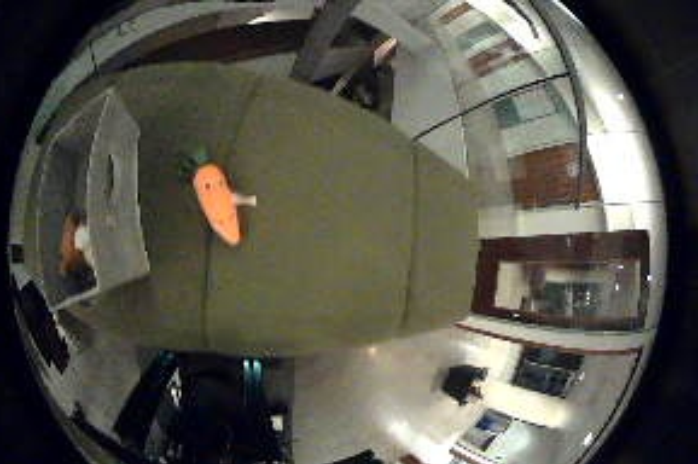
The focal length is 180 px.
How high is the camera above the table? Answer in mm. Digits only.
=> 402
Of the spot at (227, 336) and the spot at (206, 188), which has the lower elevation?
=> spot at (227, 336)
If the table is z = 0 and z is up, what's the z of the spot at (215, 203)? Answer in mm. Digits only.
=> 57
